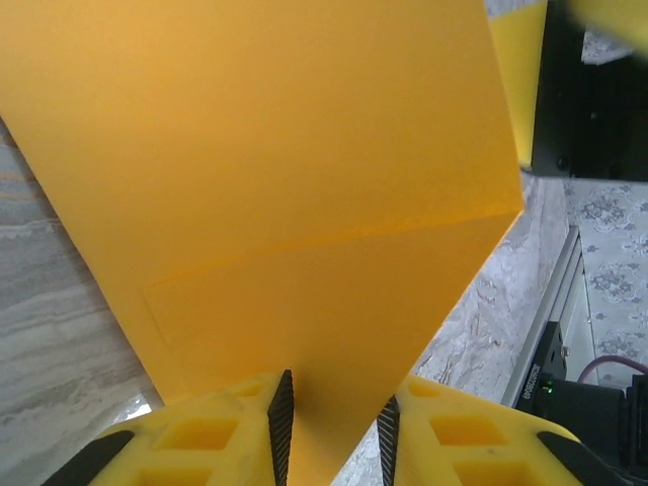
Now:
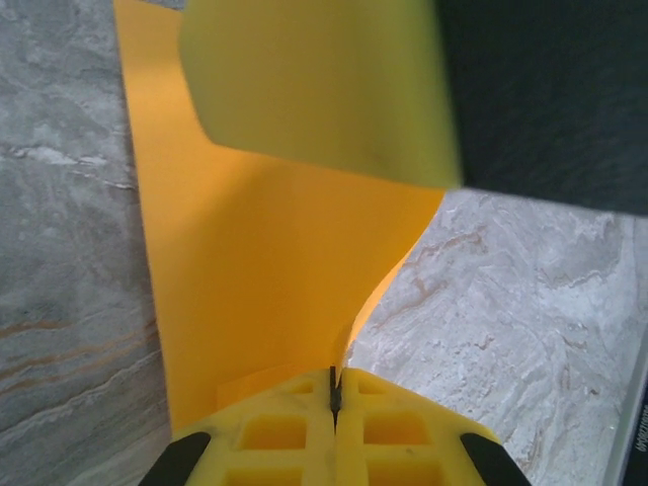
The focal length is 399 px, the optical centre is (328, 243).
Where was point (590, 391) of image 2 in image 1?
[493, 341]
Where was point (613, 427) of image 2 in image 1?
[507, 375]
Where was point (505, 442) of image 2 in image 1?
[421, 367]
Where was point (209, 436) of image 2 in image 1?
on the gripper
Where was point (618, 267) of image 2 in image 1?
[526, 243]
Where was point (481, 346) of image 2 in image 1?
hidden
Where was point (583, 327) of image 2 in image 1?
[493, 286]
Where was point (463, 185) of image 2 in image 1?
moved
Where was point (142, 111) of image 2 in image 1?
out of view
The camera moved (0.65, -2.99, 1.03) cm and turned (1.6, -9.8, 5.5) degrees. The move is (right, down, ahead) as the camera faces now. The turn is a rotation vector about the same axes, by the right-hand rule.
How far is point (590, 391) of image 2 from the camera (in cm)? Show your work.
Same point in image 1: (493, 341)
Lens distortion: small
With the camera's turn undone = (493, 341) rotated by (-1.6, 9.8, -5.5) degrees = (592, 341)
Shift in y = 341 − 391 = -50 px
Pixels from centre = 341 − 243 = 98 px
Depth = (focal length × move down − pixels from centre × move ahead) ÷ shift = (399 × (-2.99) − 98 × 1.03) ÷ (-50) = (-1193.01 − 100.94) ÷ (-50) = -1293.95 ÷ (-50) = 25.9 cm
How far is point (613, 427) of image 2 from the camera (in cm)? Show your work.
Same point in image 1: (507, 375)
Lens distortion: small
With the camera's turn undone = (507, 375) rotated by (-1.6, 9.8, -5.5) degrees = (613, 379)
Shift in y = 379 − 427 = -48 px
Pixels from centre = 379 − 243 = 136 px
Depth = (focal length × move down − pixels from centre × move ahead) ÷ shift = (399 × (-2.99) − 136 × 1.03) ÷ (-48) = (-1193.01 − 140.08) ÷ (-48) = -1333.09 ÷ (-48) = 27.8 cm
